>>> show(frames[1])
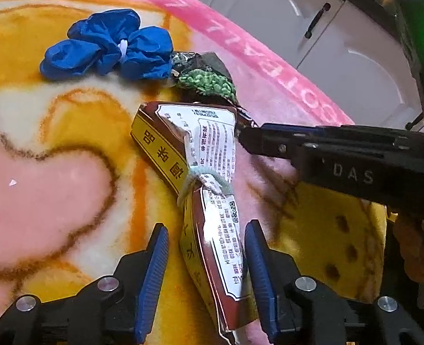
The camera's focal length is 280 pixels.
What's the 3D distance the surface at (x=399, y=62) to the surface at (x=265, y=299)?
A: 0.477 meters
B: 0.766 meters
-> B: 0.766 meters
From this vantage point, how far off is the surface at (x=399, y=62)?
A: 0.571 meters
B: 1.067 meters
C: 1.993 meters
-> A: 0.571 meters
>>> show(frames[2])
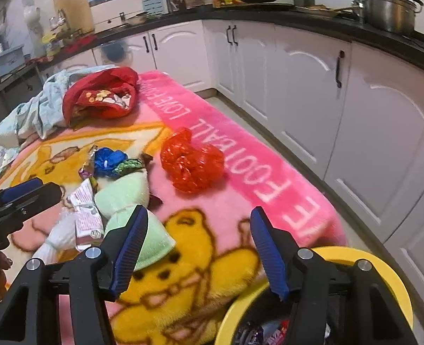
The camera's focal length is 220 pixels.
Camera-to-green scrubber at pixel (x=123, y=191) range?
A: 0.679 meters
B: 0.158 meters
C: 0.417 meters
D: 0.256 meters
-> D: 0.256 meters
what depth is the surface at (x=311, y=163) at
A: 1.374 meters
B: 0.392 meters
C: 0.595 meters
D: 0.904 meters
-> D: 0.904 meters
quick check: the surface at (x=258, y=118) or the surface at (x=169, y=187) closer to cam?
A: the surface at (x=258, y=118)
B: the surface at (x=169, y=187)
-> B: the surface at (x=169, y=187)
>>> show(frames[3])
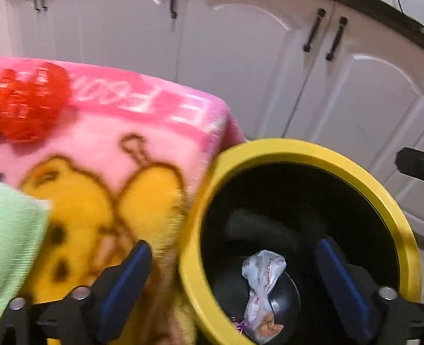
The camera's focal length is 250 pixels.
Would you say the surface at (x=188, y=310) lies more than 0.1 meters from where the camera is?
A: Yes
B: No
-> A: Yes
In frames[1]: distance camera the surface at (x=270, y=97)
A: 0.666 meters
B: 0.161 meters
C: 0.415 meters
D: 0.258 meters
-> D: 0.258 meters
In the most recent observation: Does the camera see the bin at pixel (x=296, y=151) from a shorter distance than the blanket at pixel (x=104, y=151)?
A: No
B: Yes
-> A: No
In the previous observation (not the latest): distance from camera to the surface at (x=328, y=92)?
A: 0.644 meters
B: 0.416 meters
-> A: 0.644 meters
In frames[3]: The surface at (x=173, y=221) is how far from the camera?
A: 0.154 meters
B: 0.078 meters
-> A: 0.154 meters
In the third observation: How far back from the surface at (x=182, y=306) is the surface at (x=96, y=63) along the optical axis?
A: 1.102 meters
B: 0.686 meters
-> B: 0.686 meters
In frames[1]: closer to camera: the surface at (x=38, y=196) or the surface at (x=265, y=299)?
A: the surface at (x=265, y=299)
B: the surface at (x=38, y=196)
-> A: the surface at (x=265, y=299)
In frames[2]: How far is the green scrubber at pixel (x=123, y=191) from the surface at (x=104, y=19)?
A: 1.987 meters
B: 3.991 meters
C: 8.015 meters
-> A: 1.987 meters
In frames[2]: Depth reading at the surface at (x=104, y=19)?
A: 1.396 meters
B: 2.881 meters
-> A: 1.396 meters
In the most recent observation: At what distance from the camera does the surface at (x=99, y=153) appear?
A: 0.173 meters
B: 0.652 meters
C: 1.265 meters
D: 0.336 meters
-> A: 0.173 meters
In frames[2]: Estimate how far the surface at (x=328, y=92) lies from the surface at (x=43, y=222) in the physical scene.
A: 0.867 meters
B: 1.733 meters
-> A: 0.867 meters
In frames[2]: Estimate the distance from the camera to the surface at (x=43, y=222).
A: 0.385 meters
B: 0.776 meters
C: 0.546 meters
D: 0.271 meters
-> D: 0.271 meters
